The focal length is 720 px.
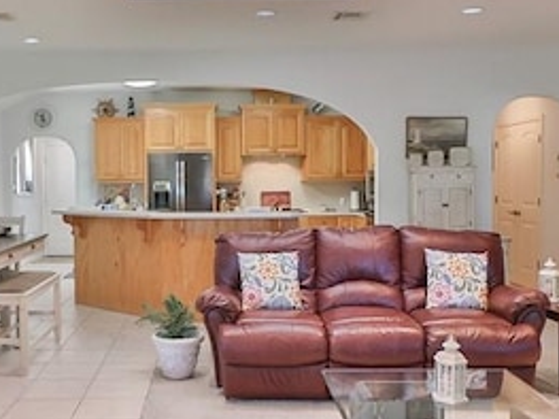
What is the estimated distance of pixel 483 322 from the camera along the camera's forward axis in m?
4.35

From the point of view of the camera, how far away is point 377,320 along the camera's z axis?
4306 millimetres

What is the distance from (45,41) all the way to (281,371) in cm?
377

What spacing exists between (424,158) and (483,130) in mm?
625

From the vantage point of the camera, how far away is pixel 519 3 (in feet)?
17.8

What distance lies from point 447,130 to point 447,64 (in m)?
0.63

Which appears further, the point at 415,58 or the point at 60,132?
the point at 60,132

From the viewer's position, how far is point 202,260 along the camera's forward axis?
6.69m

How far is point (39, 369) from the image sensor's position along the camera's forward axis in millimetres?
4820

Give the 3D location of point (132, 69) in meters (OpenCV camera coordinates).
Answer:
(-1.41, -1.34, 6.80)

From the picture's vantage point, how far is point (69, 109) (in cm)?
1036

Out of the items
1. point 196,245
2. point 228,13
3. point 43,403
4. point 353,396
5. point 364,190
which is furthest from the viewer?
point 364,190

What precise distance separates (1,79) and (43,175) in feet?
16.1

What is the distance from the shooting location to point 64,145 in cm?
1153

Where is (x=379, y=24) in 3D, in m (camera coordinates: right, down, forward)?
(0.79, -1.50, 5.98)

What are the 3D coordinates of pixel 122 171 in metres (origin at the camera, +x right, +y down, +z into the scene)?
(-2.18, -0.53, 9.76)

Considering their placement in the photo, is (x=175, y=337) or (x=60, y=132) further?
(x=60, y=132)

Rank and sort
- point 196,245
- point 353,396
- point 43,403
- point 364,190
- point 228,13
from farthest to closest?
point 364,190
point 196,245
point 228,13
point 43,403
point 353,396

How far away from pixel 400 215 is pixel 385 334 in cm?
312

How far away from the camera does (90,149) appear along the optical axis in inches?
406

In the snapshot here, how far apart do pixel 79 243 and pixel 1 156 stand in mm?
3872

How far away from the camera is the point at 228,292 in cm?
464

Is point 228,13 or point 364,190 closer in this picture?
point 228,13
